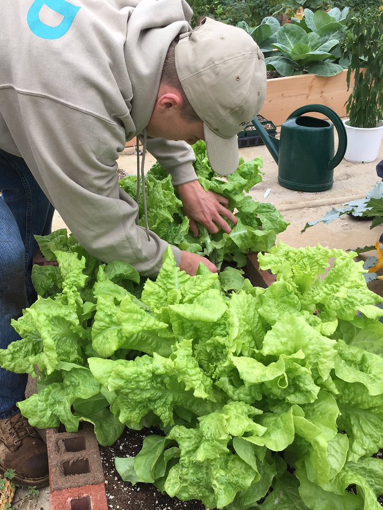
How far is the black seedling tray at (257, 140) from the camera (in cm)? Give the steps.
Edge pixels: (238, 138), (275, 133)
Real size ≈ 30.8 cm
Size in the image = √((275 − 238)² + (138 − 133)²) = 37 px
Focal length ≈ 550 px
Depth = focal length × real size ÷ size in the image = 550 × 30.8 ÷ 37 = 457.8 cm
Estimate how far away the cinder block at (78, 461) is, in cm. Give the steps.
Edge pixels: (51, 428), (60, 490)
Real size ≈ 14.6 cm
Size in the image = √((60 − 51)² + (490 − 428)²) = 63 px
Depth = focal length × real size ÷ size in the image = 550 × 14.6 ÷ 63 = 127.5 cm
